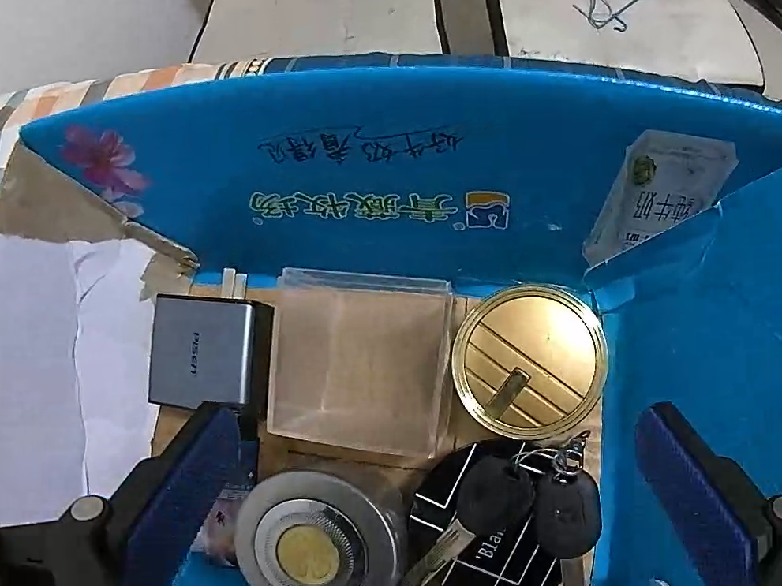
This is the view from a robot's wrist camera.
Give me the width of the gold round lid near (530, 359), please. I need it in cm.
6.3
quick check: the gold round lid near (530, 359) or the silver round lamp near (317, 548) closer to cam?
silver round lamp
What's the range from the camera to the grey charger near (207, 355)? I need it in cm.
19.8
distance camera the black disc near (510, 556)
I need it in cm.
16.6
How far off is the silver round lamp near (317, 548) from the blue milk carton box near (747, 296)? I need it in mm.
180
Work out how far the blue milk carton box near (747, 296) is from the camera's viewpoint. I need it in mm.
144
